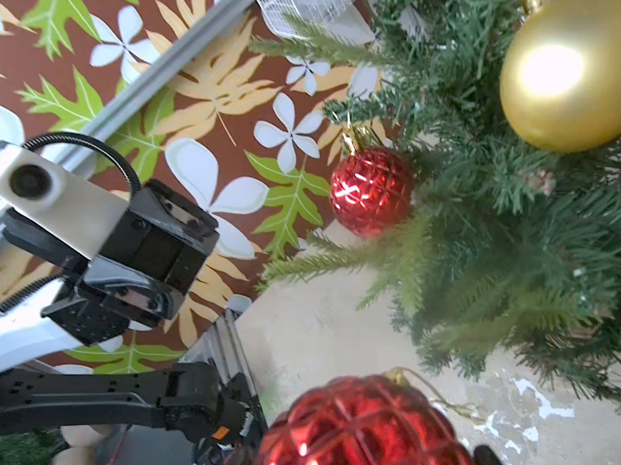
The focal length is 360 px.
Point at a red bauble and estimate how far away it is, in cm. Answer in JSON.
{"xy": [372, 177], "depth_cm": 21.3}
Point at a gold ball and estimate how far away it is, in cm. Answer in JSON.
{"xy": [585, 64], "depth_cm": 12.7}
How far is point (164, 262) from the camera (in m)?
0.290
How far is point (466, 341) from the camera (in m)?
0.223
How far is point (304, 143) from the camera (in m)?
0.774
